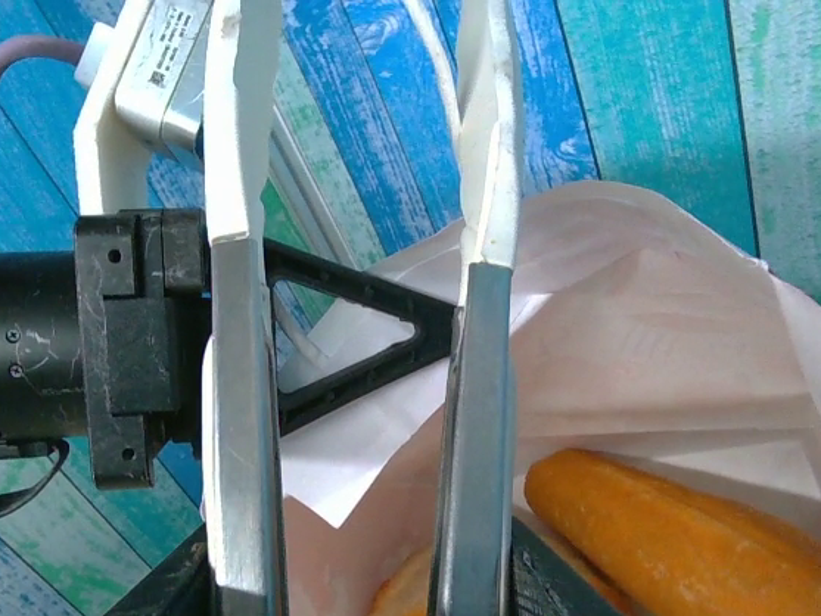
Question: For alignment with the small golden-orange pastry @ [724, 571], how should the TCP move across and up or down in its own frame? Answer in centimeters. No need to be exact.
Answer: Go 15 centimetres to the right and 12 centimetres down.

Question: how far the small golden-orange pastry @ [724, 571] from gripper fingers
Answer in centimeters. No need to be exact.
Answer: I'd put it at 22 centimetres.

